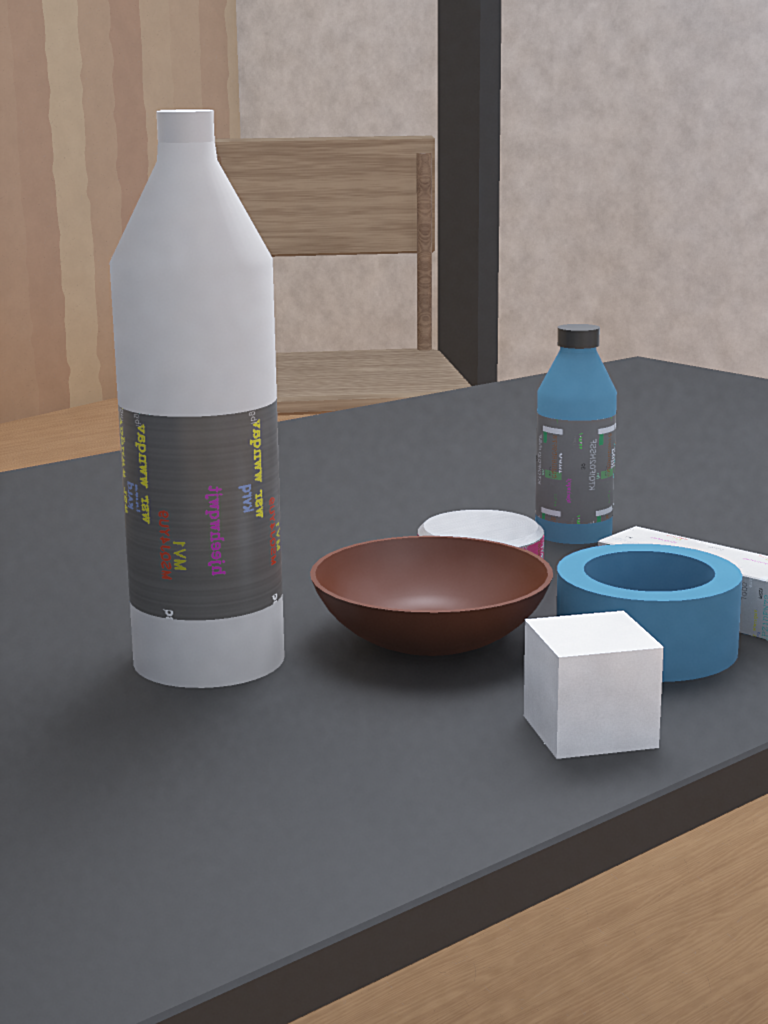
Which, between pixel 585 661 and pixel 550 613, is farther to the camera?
pixel 550 613

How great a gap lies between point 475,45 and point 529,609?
2.865m

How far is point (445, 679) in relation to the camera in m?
0.862

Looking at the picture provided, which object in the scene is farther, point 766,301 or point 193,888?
point 766,301

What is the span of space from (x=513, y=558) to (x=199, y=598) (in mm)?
219

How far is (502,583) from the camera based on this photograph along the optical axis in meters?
0.957

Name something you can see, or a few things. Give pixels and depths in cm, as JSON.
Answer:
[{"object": "cube", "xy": [592, 684], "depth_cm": 75.4}]

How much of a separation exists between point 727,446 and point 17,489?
0.628m

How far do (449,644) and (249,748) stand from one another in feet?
0.481

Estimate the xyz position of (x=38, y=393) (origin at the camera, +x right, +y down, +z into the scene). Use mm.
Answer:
(-1014, -348, 4481)

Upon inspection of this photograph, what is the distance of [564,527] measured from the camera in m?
1.103

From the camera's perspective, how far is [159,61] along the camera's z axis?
4640mm

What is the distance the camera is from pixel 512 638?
3.027 ft

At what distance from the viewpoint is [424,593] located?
3.185ft

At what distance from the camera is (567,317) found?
4.360 metres

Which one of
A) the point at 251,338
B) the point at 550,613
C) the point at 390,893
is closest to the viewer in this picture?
the point at 390,893

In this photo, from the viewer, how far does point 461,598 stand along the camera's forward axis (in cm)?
96.5

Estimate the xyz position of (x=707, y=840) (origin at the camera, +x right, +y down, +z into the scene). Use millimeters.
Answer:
(420, 426, 1982)
